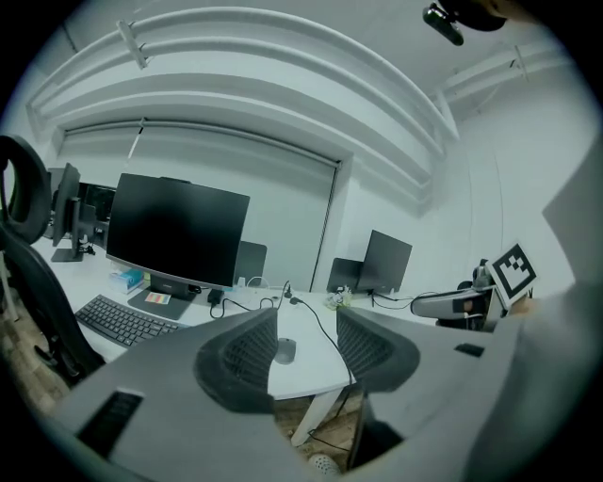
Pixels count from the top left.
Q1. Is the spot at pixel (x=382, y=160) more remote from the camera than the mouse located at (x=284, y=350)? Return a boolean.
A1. true

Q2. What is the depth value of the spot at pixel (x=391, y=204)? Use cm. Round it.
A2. It's 112cm away.

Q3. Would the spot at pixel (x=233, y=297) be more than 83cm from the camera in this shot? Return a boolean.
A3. false

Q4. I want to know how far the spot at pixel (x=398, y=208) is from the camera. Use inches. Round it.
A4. I'd say 45in.

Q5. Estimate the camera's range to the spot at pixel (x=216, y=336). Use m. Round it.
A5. Somewhere near 0.05m.

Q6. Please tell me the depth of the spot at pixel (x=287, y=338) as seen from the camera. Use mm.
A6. 414mm.

